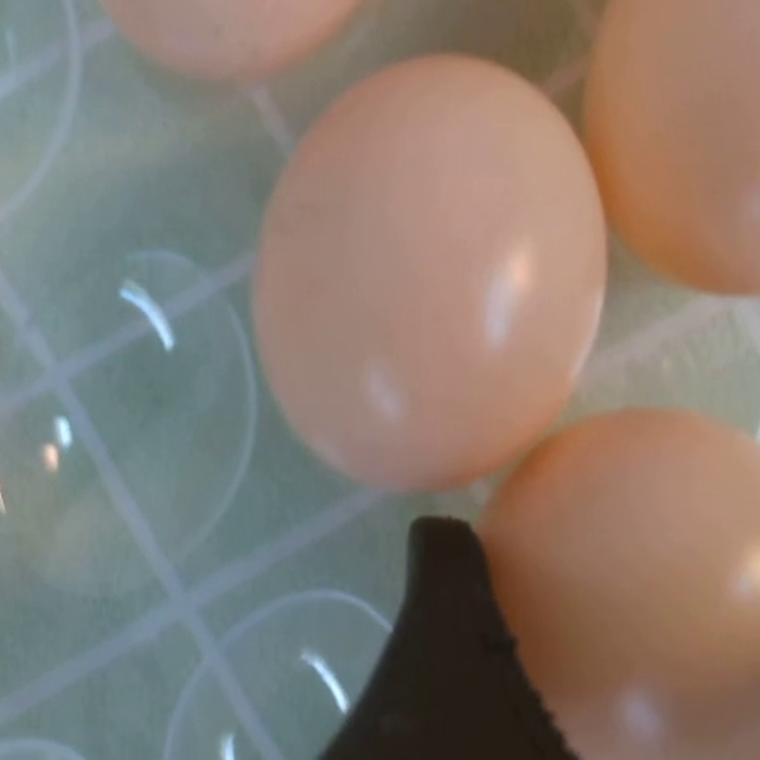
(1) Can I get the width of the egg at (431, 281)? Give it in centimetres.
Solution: Somewhere near 4 centimetres.
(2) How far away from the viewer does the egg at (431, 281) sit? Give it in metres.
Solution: It's 0.10 metres away.
